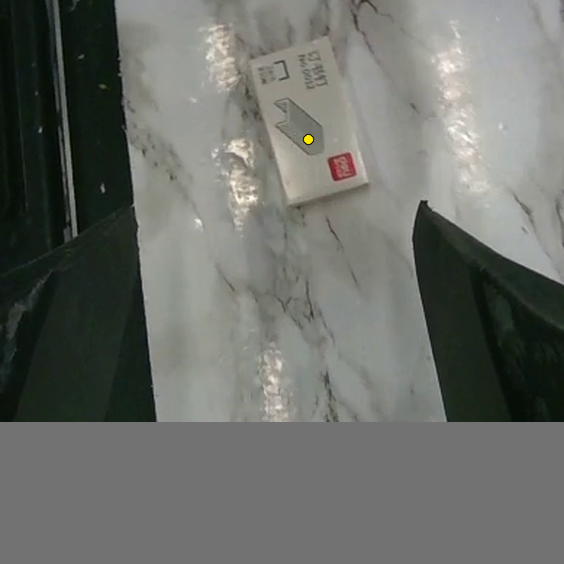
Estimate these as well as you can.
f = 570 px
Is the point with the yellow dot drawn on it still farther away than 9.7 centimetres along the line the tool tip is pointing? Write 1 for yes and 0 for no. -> 0
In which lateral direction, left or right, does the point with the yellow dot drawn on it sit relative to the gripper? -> right
